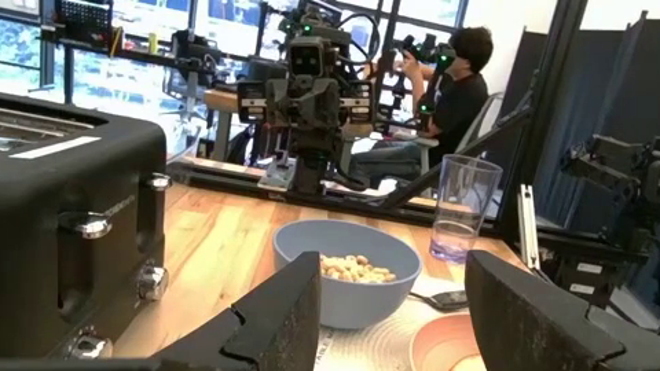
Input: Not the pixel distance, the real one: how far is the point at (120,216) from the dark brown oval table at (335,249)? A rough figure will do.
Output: No dark brown oval table in view, so I can't say.
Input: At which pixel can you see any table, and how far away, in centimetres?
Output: (226,239), 58cm
